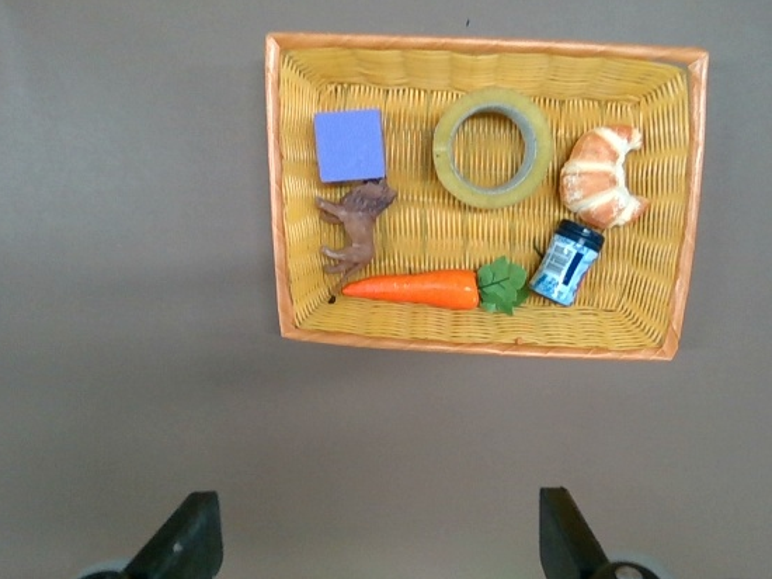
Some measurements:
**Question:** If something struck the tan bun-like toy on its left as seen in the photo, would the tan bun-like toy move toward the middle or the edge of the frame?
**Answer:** the edge

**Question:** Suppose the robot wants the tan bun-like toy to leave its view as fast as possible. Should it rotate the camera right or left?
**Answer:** left

